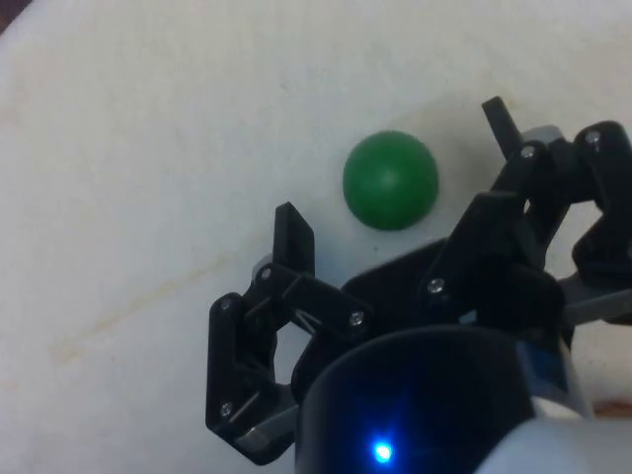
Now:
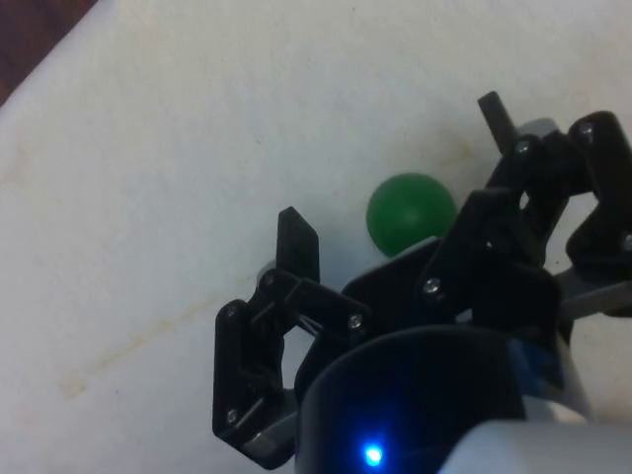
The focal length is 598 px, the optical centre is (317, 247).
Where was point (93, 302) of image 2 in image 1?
[93, 258]
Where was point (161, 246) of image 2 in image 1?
[171, 199]
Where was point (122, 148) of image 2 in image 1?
[133, 89]
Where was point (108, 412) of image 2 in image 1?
[104, 376]
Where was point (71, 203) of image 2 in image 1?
[73, 149]
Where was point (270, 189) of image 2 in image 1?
[293, 139]
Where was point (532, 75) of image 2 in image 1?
[588, 22]
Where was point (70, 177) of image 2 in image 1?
[73, 119]
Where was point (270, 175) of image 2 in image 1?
[294, 124]
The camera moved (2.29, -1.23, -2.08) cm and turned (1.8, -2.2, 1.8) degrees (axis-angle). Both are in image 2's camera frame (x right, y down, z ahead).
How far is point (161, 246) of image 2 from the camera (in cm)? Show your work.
Same point in image 1: (171, 199)
Lens distortion: small
With the camera's turn undone = (171, 199) rotated by (-1.8, 2.2, -1.8) degrees = (194, 222)
Disparity in x = 194 - 161 = 33 px
Pixels from centre = 194 - 317 = -123 px
Depth = (focal length · move right - pixels from centre · move ahead) / disparity = (598 · 2.29 - (-123) · (-2.08)) / 33 = (1369.42 - 255.84) / 33 = 1113.58 / 33 = 33.7 cm
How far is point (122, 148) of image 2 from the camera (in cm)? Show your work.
Same point in image 1: (133, 89)
Lens distortion: small
With the camera's turn undone = (133, 89) rotated by (-1.8, 2.2, -1.8) degrees = (155, 116)
Disparity in x = 155 - 122 = 33 px
Pixels from centre = 155 - 317 = -162 px
Depth = (focal length · move right - pixels from centre · move ahead) / disparity = (598 · 2.29 - (-162) · (-2.08)) / 33 = (1369.42 - 336.96) / 33 = 1032.46 / 33 = 31.3 cm
